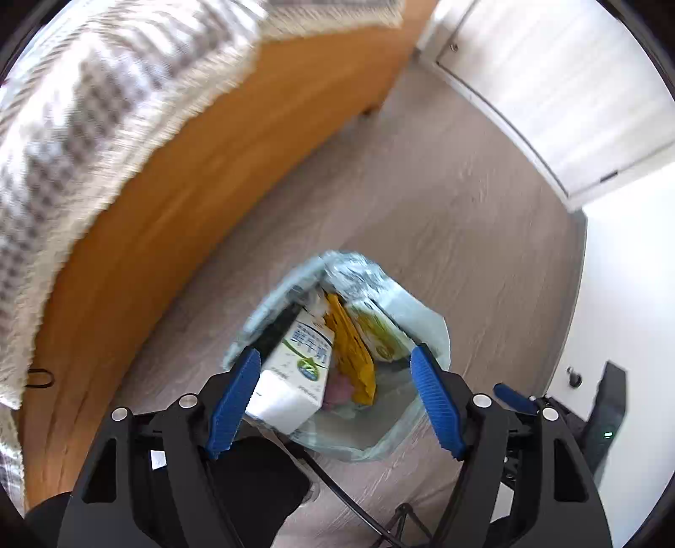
**Find the floor and give the pixel. If something is missing from the image, reply "NOT_FOUND".**
(464, 211)

**How far do you reckon pixel (458, 338) is from pixel (325, 449) (centimeters)? A rough figure will do.**
42 cm.

**Locate the trash bag with one point. If something is missing from the image, reply "NOT_FOUND".**
(405, 312)

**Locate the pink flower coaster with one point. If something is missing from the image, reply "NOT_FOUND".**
NOT_FOUND

**what's the real distance pixel (188, 119) to pixel (467, 414)
(in centimeters) A rough figure will do.**
27 cm.

